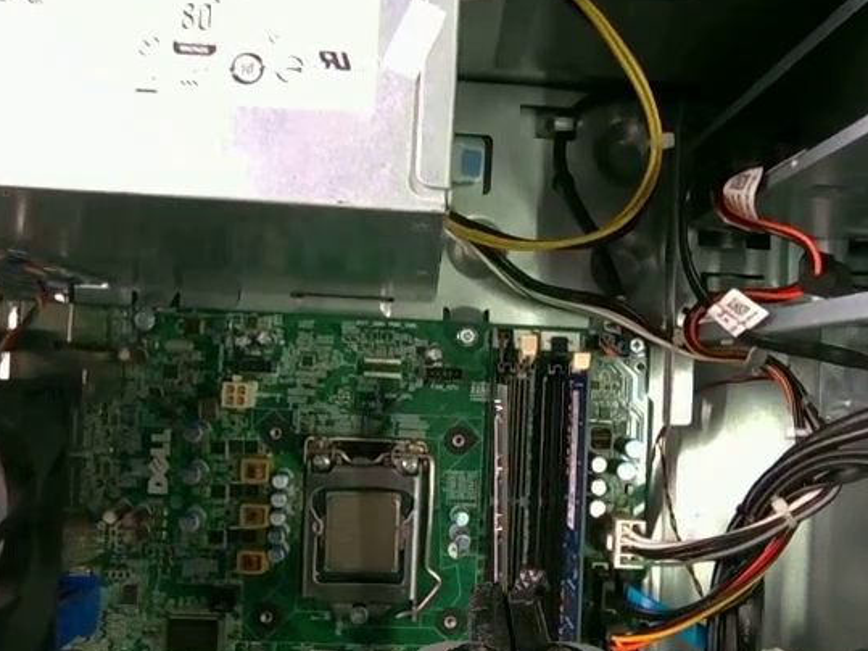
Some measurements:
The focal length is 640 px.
Q1. From where this photo was taken, how far away is the CPU socket (meters)?
A1. It's about 0.259 metres away.

Q2. Is the CPU socket more than 0.09 metres in width? True or false?
A2. false

